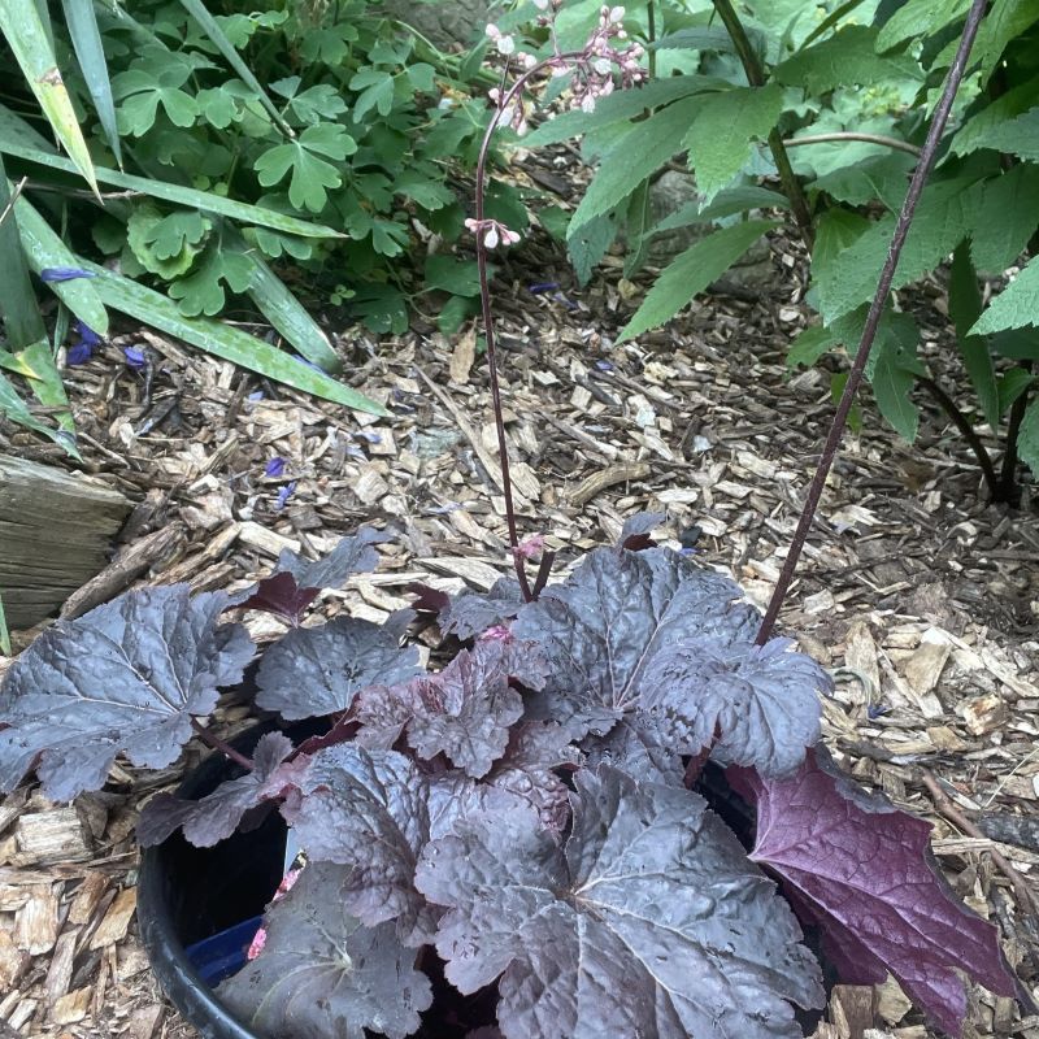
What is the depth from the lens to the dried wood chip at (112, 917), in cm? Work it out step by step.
Edges: (133, 888), (100, 949)
True size across the view ~ 3.3 cm
Size in pixels = sqrt((133 - 100)**2 + (949 - 888)**2) = 69 px
Focal length ~ 1090 px
Distance = focal length * true size / size in pixels = 1090 * 3.3 / 69 = 52.1 cm
